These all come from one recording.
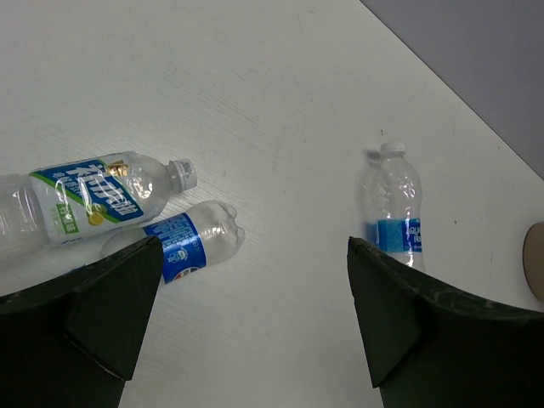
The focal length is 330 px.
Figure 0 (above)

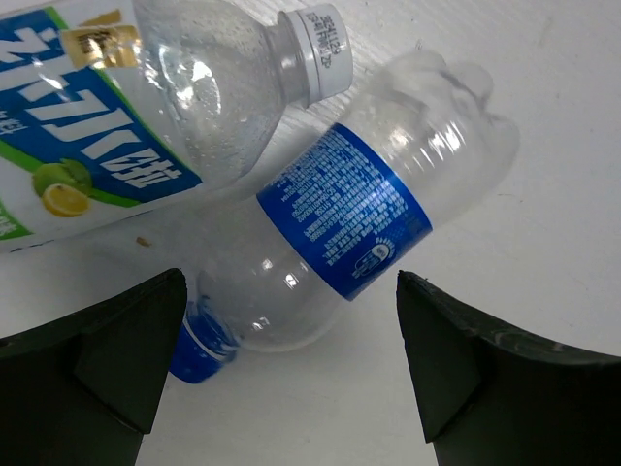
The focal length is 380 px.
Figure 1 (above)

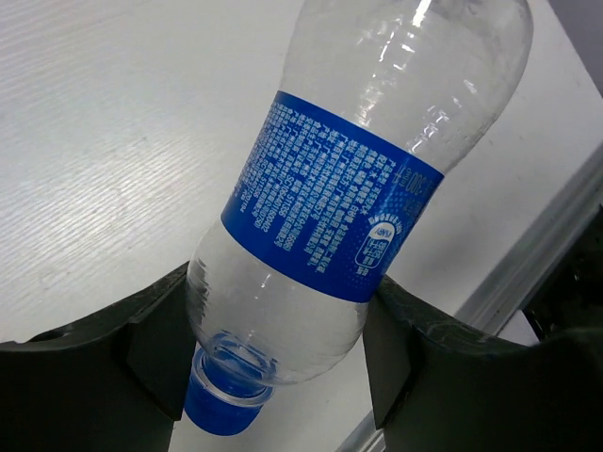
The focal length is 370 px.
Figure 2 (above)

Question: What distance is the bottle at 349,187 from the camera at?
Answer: 3.6 inches

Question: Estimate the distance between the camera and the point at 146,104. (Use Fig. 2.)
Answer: 11.0 inches

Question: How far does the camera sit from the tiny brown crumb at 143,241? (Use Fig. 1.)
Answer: 6.8 inches

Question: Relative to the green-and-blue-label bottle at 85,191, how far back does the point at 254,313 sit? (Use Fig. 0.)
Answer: 4.8 inches

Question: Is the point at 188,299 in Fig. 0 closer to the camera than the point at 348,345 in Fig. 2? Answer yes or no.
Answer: no

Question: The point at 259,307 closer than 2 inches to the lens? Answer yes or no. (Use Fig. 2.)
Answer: no

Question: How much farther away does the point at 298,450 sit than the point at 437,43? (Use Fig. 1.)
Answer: 2.1 inches

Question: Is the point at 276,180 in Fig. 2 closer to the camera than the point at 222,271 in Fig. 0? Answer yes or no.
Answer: yes

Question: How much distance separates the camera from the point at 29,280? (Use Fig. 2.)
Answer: 9.4 inches

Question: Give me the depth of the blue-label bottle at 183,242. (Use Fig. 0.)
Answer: 11.6 inches

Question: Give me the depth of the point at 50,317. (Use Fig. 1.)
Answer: 6.9 inches

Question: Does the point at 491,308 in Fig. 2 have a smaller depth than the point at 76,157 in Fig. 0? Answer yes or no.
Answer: no

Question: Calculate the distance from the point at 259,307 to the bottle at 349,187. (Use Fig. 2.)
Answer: 1.6 inches

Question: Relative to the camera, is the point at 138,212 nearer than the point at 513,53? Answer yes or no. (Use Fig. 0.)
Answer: yes

